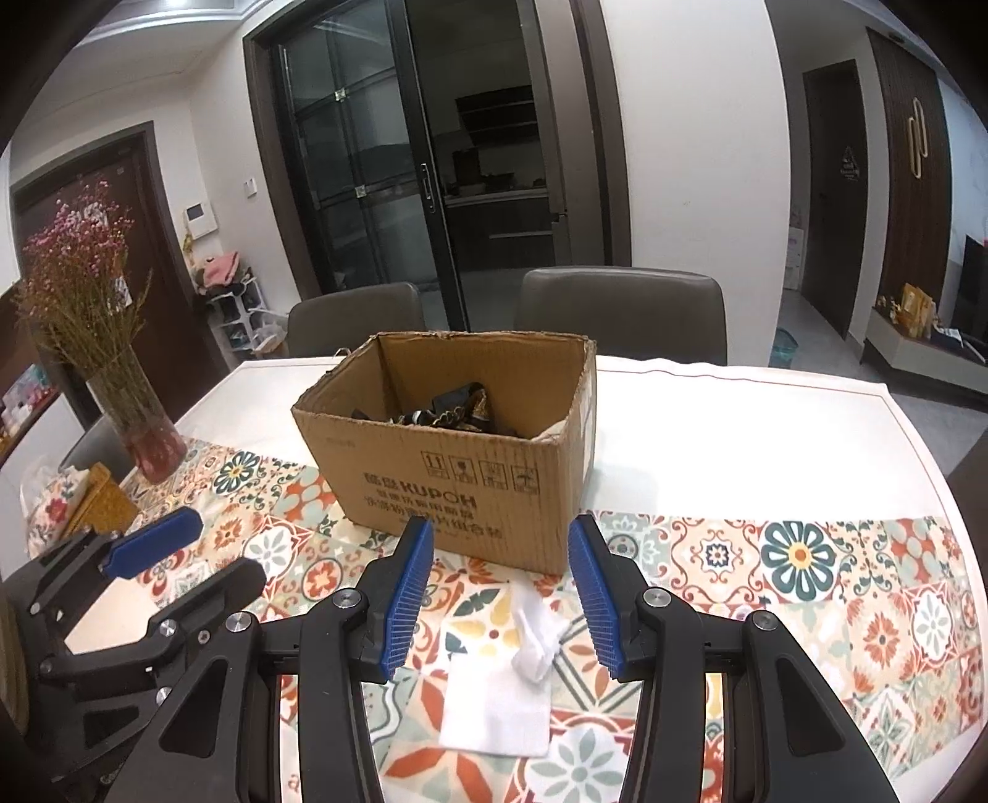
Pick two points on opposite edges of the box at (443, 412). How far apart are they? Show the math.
True span ~ 20.3 cm
Edges: (436, 546), (448, 332)
Span in pixels = sqrt((448 - 436)**2 + (546 - 332)**2) = 214 px
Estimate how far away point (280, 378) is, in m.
0.72
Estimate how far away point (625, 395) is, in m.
0.49
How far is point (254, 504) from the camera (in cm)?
42.4
